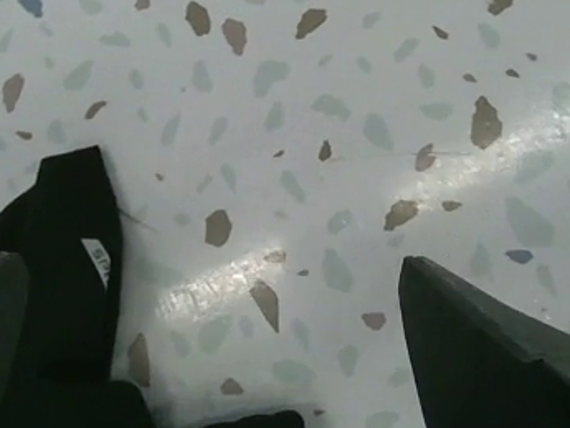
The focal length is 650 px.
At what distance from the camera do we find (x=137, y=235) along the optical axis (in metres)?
0.337

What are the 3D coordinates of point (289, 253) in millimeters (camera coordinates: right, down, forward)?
(2, 19, 323)

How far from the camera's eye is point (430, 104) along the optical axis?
1.029 ft

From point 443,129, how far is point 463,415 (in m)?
0.221

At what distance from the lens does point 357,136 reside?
319mm

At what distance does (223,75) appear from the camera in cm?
33.2

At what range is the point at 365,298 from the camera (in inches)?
12.44

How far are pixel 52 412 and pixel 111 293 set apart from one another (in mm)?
63

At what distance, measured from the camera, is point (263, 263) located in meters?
0.325

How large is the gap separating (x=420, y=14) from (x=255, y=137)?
10.3 centimetres

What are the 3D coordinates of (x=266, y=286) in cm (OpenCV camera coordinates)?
(-0.9, 3.6, 32.5)

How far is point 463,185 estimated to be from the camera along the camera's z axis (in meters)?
0.310

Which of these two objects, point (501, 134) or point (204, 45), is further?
point (204, 45)

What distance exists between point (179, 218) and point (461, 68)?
16.0 centimetres

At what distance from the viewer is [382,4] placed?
0.320 meters

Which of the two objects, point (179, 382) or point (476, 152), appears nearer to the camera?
point (476, 152)

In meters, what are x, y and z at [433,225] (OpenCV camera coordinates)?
(0.070, 0.005, 0.312)

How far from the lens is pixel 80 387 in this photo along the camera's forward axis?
0.317 metres

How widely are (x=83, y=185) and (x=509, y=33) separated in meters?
0.225

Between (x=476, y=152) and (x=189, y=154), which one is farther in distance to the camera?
(x=189, y=154)

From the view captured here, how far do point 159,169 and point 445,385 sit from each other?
245 mm
